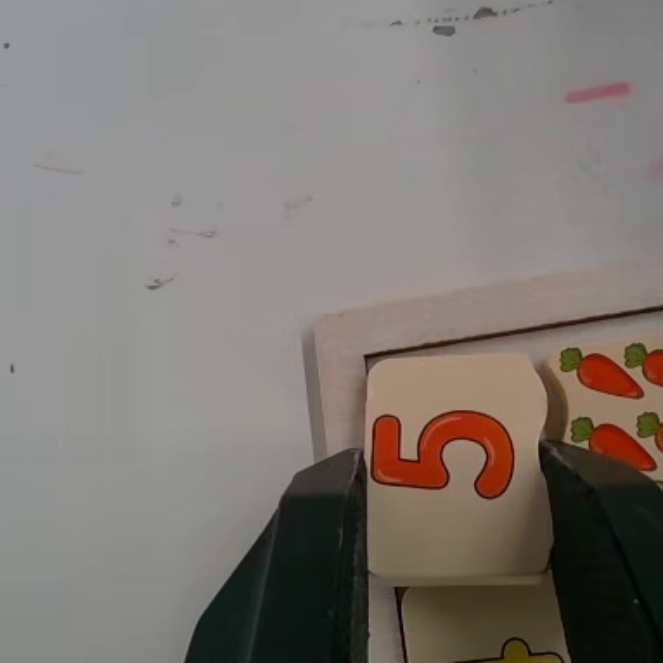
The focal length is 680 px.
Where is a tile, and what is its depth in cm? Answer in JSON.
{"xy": [456, 490], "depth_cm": 9.9}
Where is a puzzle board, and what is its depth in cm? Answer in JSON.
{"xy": [518, 317], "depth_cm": 11.4}
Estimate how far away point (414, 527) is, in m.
0.10
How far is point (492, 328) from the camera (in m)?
0.11
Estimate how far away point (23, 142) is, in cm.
13.4
